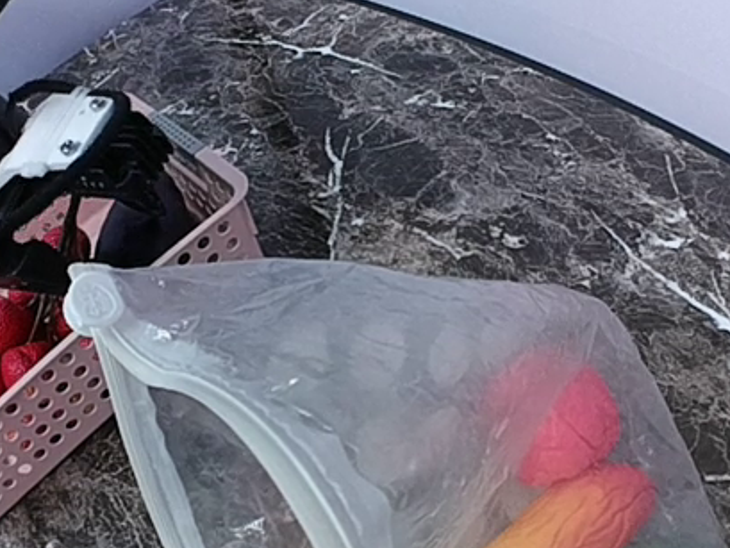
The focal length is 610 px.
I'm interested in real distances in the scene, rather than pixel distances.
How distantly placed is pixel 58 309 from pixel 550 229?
1.064 feet

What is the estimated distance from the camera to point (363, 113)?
19.95 inches

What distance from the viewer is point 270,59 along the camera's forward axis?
595 millimetres

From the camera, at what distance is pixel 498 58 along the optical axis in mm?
522

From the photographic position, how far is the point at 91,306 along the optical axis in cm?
13.3

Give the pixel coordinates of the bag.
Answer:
(347, 404)

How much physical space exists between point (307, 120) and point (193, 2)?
0.364 meters

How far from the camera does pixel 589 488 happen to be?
0.241 meters

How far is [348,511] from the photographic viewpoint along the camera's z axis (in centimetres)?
9.1

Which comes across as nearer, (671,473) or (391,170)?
(671,473)

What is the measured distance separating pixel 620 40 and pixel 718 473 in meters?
0.345

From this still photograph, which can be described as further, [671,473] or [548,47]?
[548,47]

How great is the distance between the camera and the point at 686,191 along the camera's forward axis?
0.393m

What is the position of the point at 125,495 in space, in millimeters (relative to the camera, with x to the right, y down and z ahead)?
(-145, 132, 332)

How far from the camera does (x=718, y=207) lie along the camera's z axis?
380 mm

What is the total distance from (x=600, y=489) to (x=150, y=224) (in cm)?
29.9

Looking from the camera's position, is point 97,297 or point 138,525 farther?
point 138,525

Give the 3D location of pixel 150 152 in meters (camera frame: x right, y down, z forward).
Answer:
(-0.090, -0.052, 0.246)
